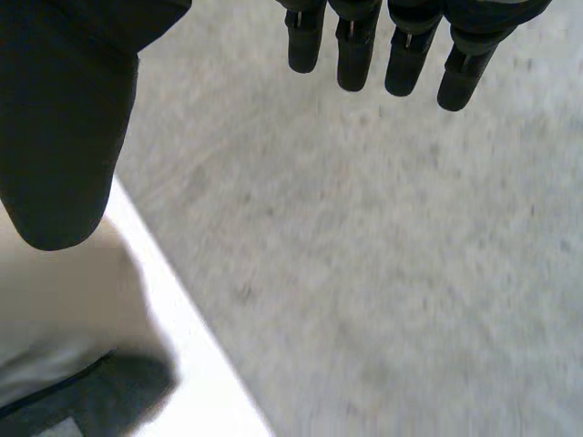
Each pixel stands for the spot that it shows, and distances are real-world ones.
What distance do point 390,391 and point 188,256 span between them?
0.33m

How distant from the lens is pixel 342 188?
1.651 feet

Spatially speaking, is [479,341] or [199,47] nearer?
[479,341]

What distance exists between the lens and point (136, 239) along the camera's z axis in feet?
1.61

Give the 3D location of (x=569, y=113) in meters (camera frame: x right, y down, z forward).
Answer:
(0.361, -0.131, 0.455)

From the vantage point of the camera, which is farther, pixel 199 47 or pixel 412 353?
pixel 199 47

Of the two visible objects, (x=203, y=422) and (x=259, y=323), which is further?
(x=259, y=323)

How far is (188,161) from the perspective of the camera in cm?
55.3

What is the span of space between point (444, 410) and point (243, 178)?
1.320ft

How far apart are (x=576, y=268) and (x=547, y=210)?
2.95 inches

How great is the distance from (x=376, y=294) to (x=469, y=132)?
0.25 meters

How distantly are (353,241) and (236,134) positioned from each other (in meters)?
0.24

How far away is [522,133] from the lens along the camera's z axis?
46.5 cm

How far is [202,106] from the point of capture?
56.3 centimetres

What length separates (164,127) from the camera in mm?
569

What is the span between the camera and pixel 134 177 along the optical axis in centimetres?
56.4

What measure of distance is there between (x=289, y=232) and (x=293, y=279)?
0.213ft

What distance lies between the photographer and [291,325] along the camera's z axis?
48.8 cm

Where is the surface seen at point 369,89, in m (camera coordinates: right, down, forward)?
(0.117, -0.182, 0.517)

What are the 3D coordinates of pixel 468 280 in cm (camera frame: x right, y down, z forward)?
(22.9, 8.3, 45.4)

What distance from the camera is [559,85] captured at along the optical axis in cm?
46.2
